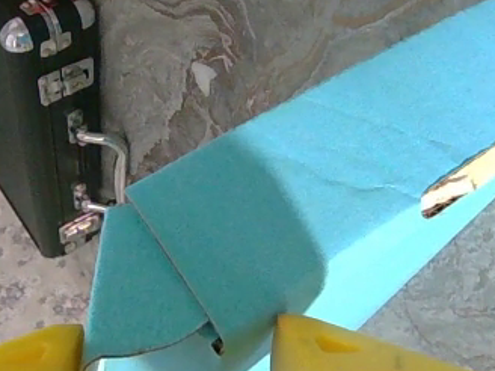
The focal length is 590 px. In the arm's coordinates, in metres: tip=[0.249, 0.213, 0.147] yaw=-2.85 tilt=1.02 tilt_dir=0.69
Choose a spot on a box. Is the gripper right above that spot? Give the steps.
Box: pixel (400, 141)
Going straight down, the gripper lands at: (198, 338)
Gap right in the image ~ -0.007 m (measured in the arm's xy plane; from this camera angle, the point appears right of the landing spot)
Gap up in the image ~ 0.007 m
Image right, in the arm's axes = (cos(yaw), sin(yaw)) = (cos(-2.85), sin(-2.85)) = (-0.958, -0.287)
Image up, in the arm's axes = (-sin(yaw), cos(yaw)) = (0.287, -0.958)
Move = gap right * image right + gap up * image up = -0.007 * (-0.958, -0.287) + 0.007 * (0.287, -0.958) = (0.009, -0.005) m
Goal = tip + move = (0.249, 0.213) + (0.009, -0.005) = (0.258, 0.208) m
Length of the move = sqrt(0.009**2 + (-0.005)**2) = 0.010 m
Lined up (within 0.02 m)? 0.010 < 0.02, so yes
